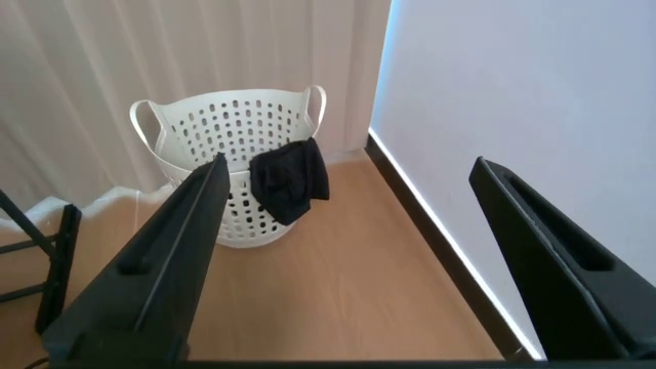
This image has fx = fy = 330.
camera to the spot at x=258, y=47 distance pls
[A] 2.056 m
[B] 1.363 m
[C] 0.599 m
[D] 0.903 m
=> D
Which lies at the greater depth: the spot at x=603, y=18 or the spot at x=353, y=77?
[A] the spot at x=353, y=77
[B] the spot at x=603, y=18
=> A
Tell me whether the spot at x=609, y=153 is closer to the camera than the spot at x=391, y=66.
[A] Yes
[B] No
=> A
Distance, the spot at x=513, y=52 to the spot at x=258, y=47?
[A] 2.067 m
[B] 1.129 m
[C] 3.785 m
[D] 0.617 m
=> D
Is the spot at x=513, y=52 nearer to the camera than the spot at x=286, y=238, or the other way round?
[A] the spot at x=286, y=238
[B] the spot at x=513, y=52
=> B
